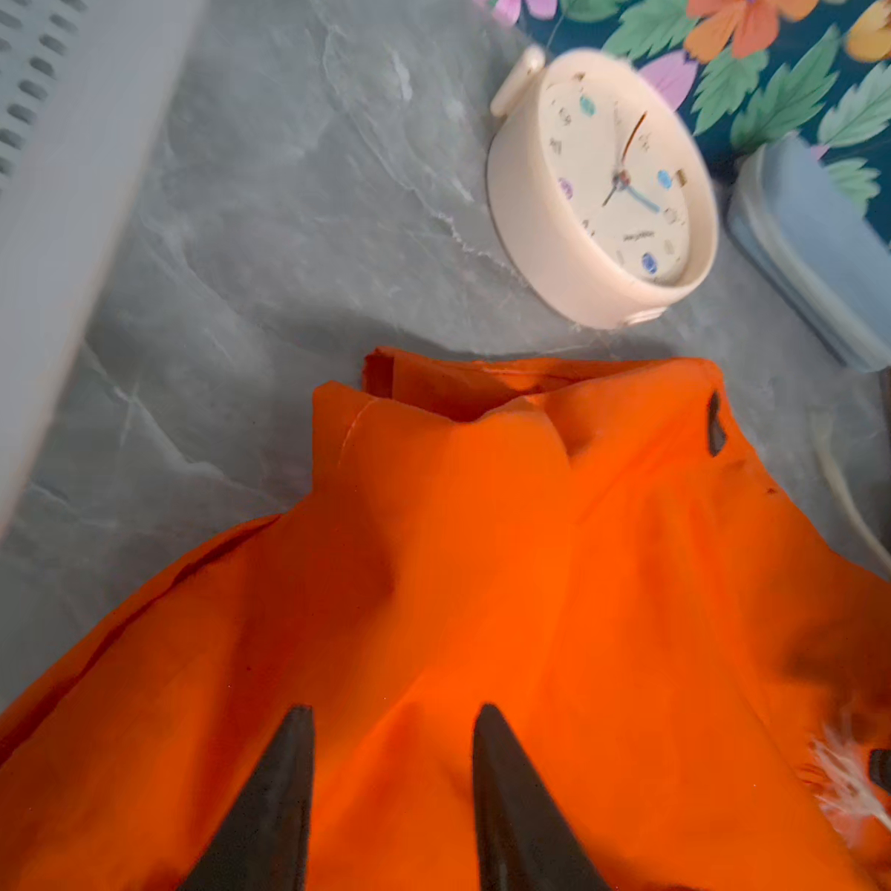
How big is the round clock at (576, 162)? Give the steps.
Physical size ≈ 13.4 cm
Opposite edges: (510, 71), (677, 301)
Apparent size = √((677 - 510)² + (301 - 71)²) = 284 px
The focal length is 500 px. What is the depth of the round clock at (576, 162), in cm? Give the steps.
Distance from the camera = focal length · physical size / apparent size = 500 · 13.4 / 284 = 23.6 cm
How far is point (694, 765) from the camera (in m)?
0.22
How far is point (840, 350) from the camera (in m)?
0.37
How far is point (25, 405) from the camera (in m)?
0.15
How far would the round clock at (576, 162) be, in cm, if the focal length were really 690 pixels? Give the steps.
Distance from the camera = focal length · physical size / apparent size = 690 · 13.4 / 284 = 32.6 cm
